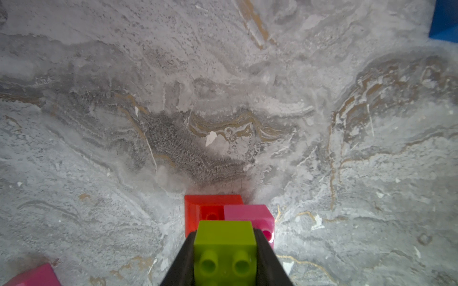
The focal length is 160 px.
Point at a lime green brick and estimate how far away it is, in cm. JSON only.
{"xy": [225, 242], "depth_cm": 7.3}
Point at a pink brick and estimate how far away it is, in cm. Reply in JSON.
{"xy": [266, 223], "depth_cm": 10.0}
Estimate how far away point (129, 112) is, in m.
0.125
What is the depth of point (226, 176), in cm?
13.3
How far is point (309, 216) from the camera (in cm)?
14.0
